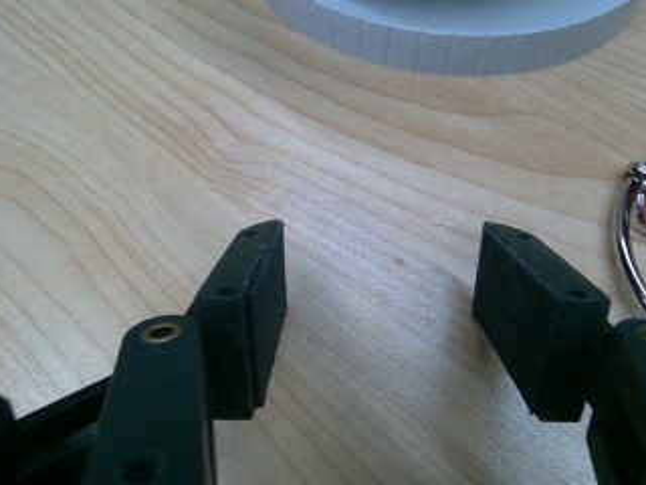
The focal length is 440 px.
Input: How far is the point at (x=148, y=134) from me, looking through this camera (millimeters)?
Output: About 140mm
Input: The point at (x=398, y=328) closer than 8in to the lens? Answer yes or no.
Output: Yes
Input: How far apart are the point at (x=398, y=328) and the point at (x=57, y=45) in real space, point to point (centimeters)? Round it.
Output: About 16cm
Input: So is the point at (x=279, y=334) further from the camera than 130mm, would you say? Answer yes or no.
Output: No
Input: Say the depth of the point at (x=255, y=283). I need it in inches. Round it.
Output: About 3in
